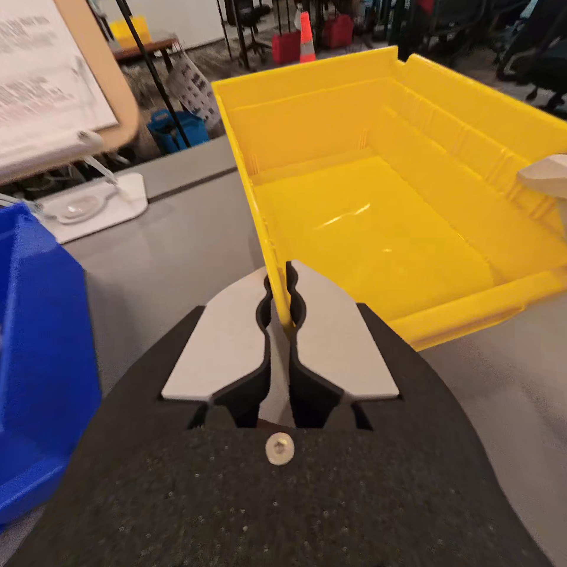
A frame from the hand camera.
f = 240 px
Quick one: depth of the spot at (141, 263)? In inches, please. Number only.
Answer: 13.3
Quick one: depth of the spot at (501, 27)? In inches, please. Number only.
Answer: 112.7
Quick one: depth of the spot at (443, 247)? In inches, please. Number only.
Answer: 9.3
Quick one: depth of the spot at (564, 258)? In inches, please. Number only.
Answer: 6.5
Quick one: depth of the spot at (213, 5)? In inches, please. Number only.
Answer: 166.1
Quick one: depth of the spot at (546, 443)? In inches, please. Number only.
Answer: 6.7
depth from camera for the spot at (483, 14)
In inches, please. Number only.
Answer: 80.4
